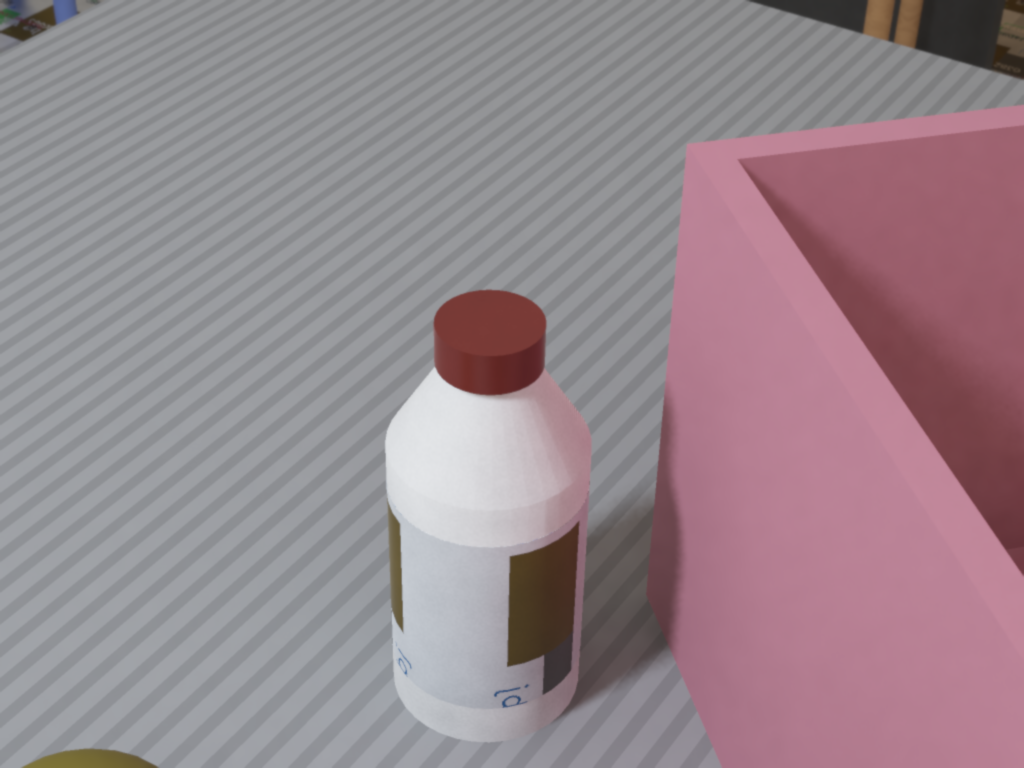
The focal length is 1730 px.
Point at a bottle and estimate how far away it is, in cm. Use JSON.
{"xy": [487, 527], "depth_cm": 46.6}
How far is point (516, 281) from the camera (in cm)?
71.1
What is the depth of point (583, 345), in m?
0.68
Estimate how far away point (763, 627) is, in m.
0.46
